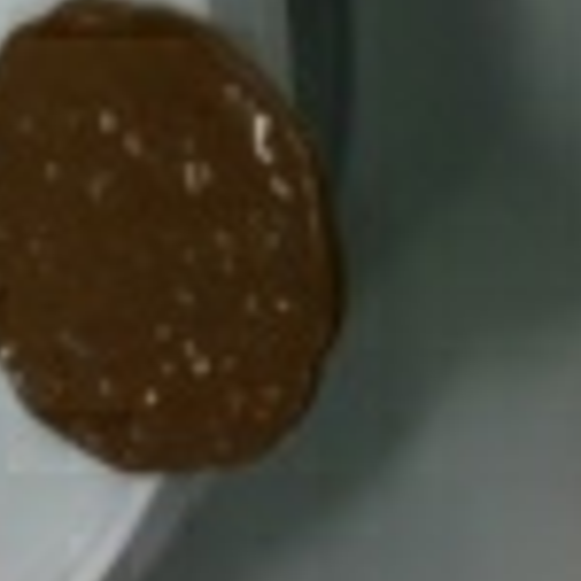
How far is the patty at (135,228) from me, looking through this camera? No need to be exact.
17 cm
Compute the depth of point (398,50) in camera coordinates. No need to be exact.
25 cm
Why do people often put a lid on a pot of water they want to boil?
A lid traps heat, so the water comes to a boil faster.
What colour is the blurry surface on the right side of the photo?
It is a dull grey with a slight green tint.
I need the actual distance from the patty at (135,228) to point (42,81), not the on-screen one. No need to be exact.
3 cm
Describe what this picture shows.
A round, brown, patty-like item with shiny specks sits on the left over a pale surface, with a blurry grey area to the right.
